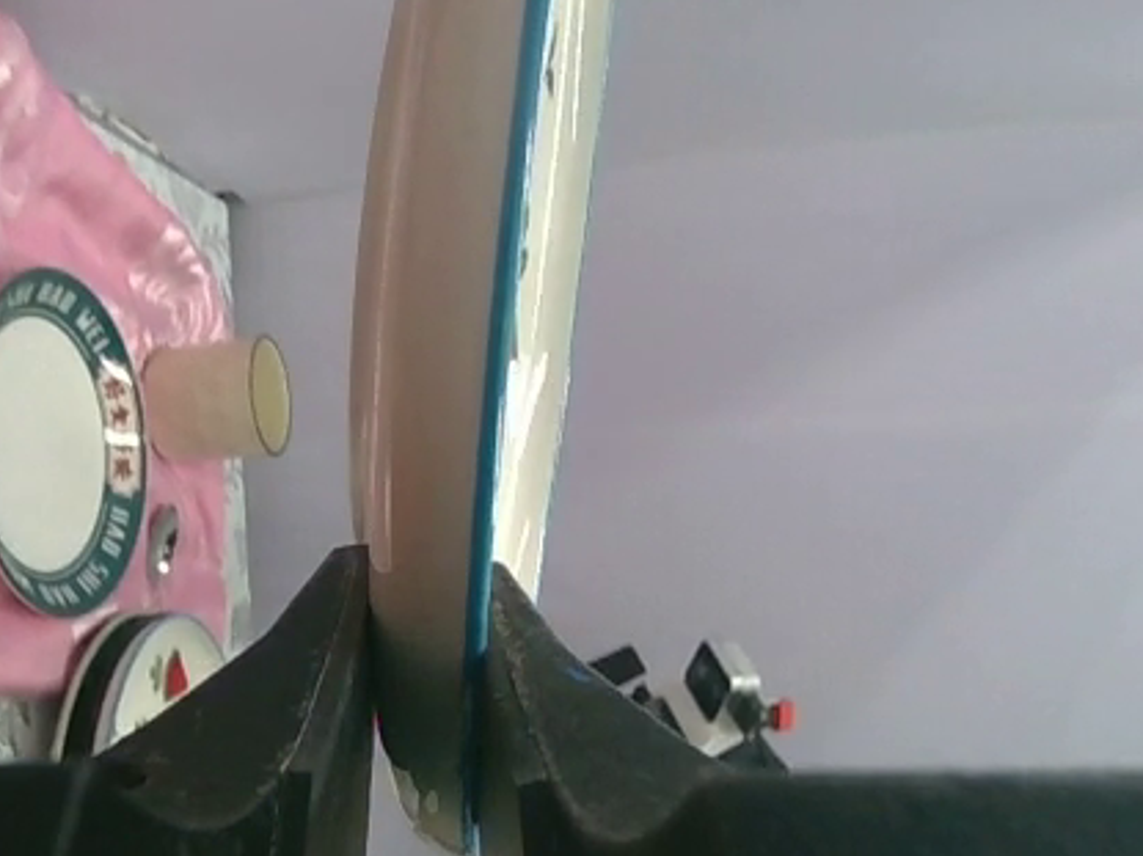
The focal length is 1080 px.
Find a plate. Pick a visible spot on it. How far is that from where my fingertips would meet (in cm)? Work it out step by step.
Where the fingertips would meet: pixel (423, 578), depth ≈ 14.9 cm
Plate: pixel (48, 408), depth ≈ 62.6 cm
Forward = object depth - fingertip depth = 62.6 - 14.9 = 47.7 cm
Right of the fingertips ≈ -22.2 cm
Down from the fingertips ≈ -4.1 cm
Distance = √(forward² + right² + down²) = √(47.7² + (-22.2)² + (-4.1)²) = 52.8 cm
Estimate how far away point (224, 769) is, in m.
0.077
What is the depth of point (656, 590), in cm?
94.8
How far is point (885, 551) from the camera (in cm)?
91.3
